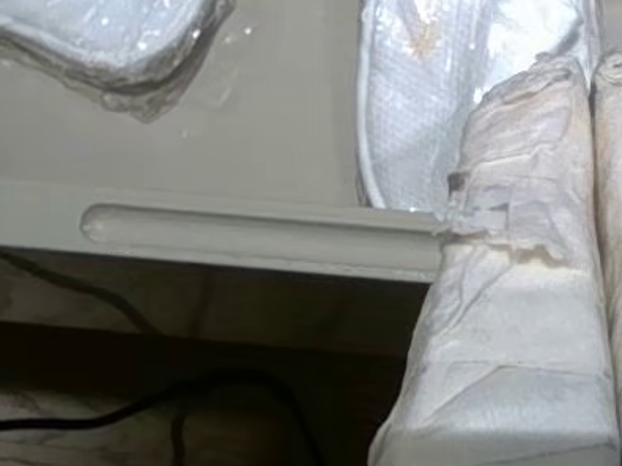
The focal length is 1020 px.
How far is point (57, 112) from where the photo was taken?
0.521m

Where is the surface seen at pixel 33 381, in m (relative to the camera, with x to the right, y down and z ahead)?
(-0.220, 0.120, 0.899)

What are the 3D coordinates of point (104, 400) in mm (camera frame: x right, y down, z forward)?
(-161, 135, 883)

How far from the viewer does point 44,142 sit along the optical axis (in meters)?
0.519

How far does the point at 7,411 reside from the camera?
898mm

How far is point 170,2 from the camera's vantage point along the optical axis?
48.6cm

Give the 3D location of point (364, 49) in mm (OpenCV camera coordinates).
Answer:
(24, -81, 448)

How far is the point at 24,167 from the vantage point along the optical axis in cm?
51.7

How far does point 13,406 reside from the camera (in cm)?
89.7

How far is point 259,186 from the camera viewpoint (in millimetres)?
492

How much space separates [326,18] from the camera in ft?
1.649

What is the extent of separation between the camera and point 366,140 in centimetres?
45.1
